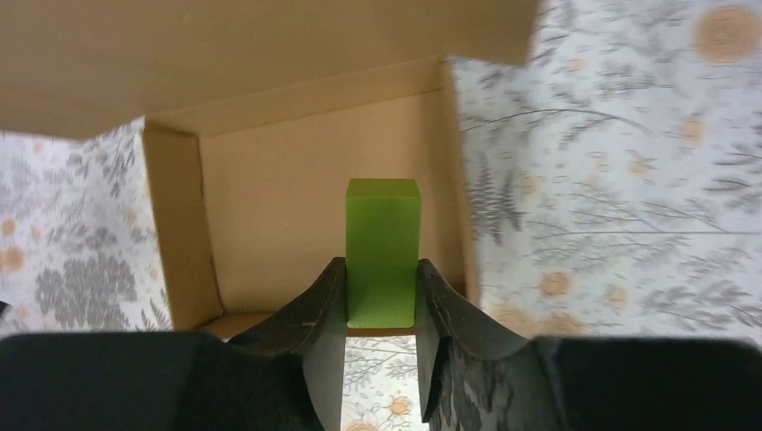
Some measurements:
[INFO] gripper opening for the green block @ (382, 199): 24 mm
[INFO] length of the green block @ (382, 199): 53 mm
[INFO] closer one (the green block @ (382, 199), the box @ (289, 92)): The green block
